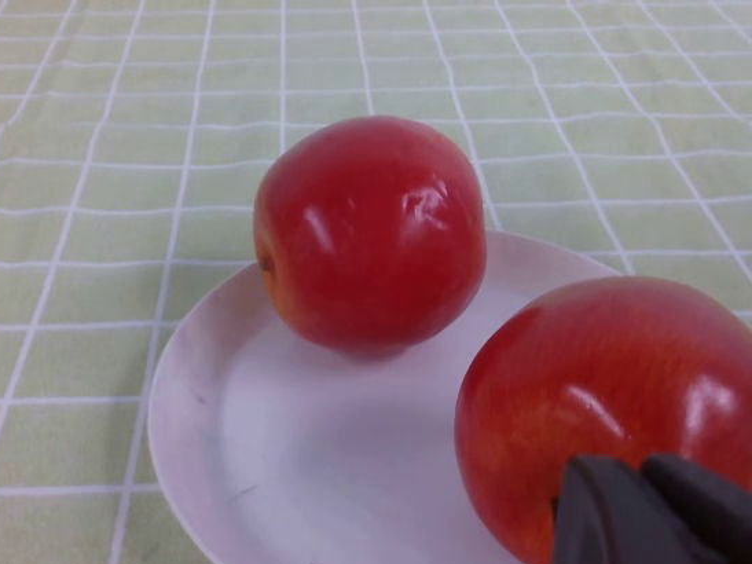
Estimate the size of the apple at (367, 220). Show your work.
Real span ≈ 7.7 cm
Edges: (358, 117), (380, 353)
Span in pixels = √((380 − 358)² + (353 − 117)²) = 237 px
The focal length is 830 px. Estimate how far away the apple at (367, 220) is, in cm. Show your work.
Depth = focal length × real span / span in pixels = 830 × 7.7 / 237 = 27.0 cm
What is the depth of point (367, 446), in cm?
27.5
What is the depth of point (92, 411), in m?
0.29
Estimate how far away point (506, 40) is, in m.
0.52
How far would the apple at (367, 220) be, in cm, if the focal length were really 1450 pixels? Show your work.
Depth = focal length × real span / span in pixels = 1450 × 7.7 / 237 = 47.1 cm
